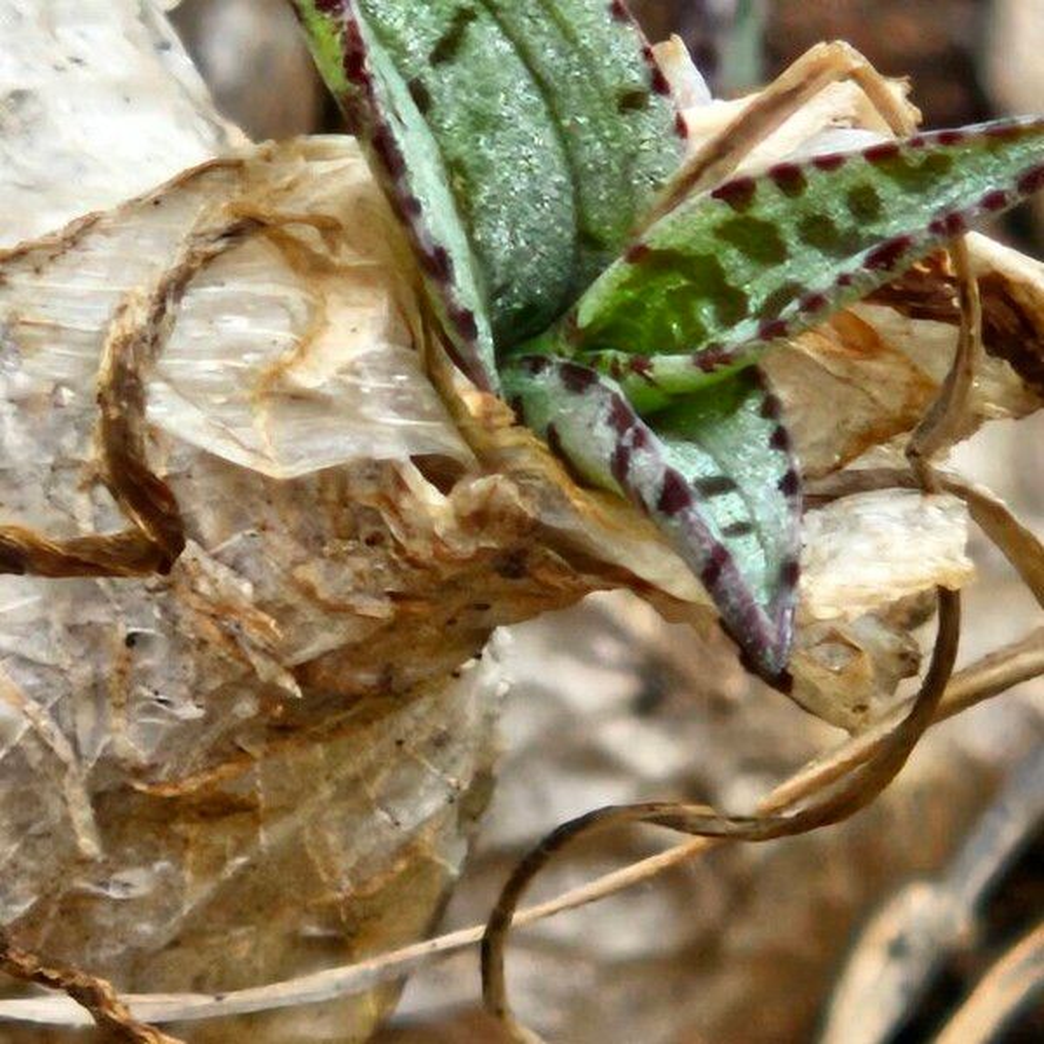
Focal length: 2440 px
To grasp the green leaf near (x=691, y=484), the gripper must open about 9 millimetres.
